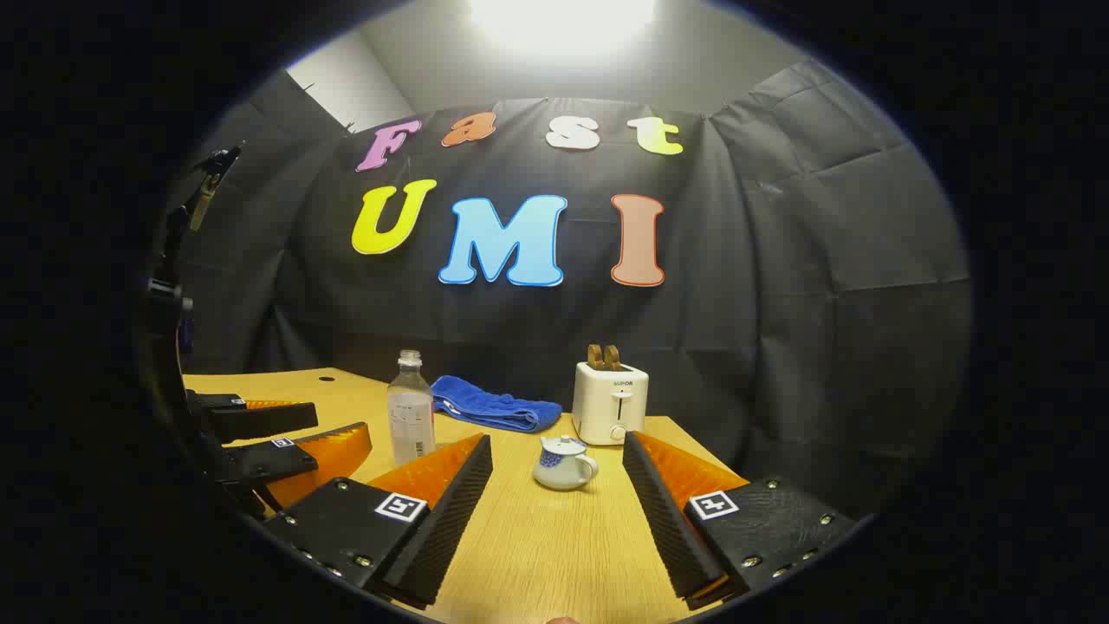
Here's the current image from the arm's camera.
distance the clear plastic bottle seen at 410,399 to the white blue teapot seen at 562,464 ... 21 cm
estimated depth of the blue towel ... 63 cm
